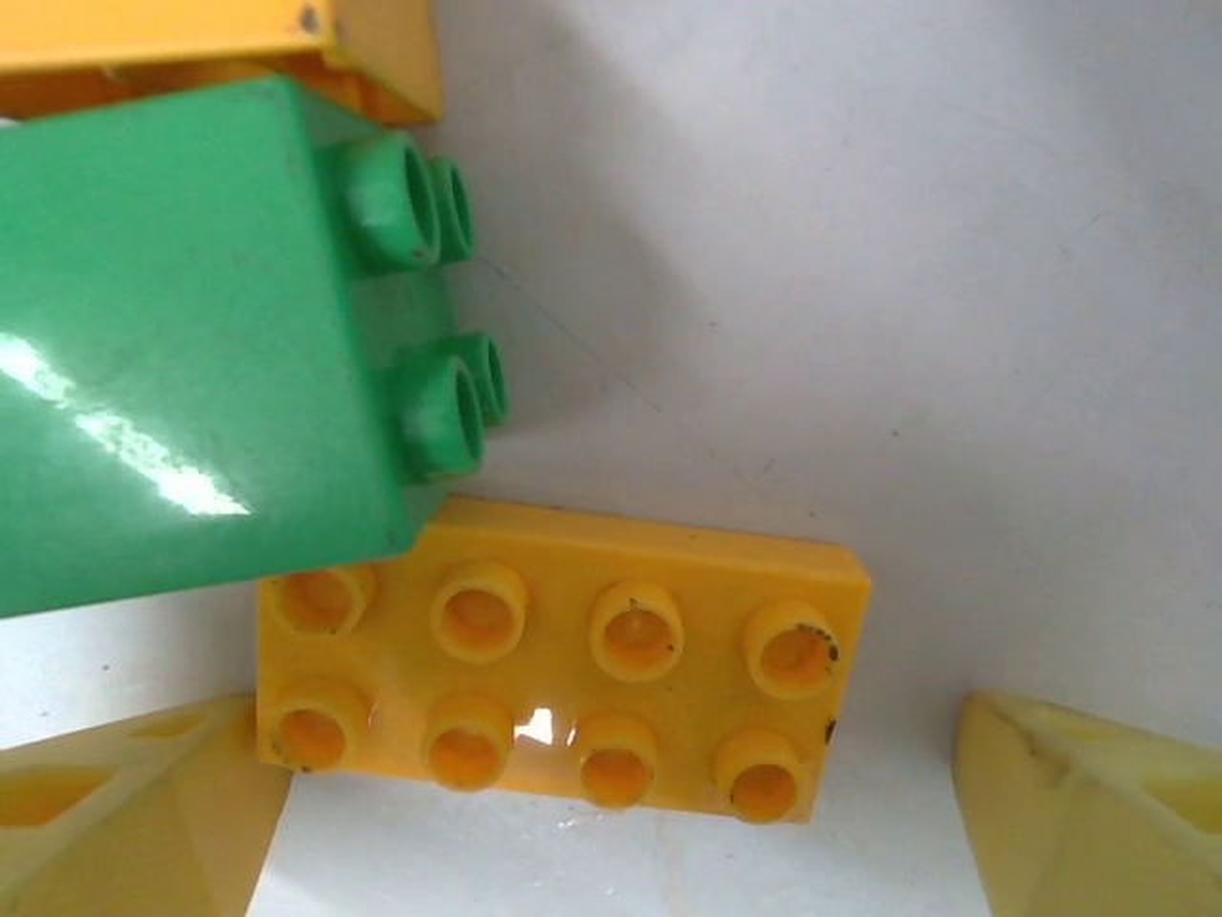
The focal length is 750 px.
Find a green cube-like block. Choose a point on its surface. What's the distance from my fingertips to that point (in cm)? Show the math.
Where the fingertips would meet: at (618, 727), depth ~ 9.4 cm
Green cube-like block: at (243, 390), depth ~ 4.9 cm
Forward = object depth - fingertip depth = 4.9 - 9.4 = -4.5 cm
Right of the fingertips ~ -2.5 cm
Down from the fingertips ~ -3.8 cm
Total distance = sqrt(forward**2 + right**2 + down**2) = sqrt((-4.5)**2 + (-2.5)**2 + (-3.8)**2) = 6.4 cm
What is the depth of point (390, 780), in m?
0.10
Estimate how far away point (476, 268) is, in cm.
7.7
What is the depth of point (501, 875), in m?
0.10
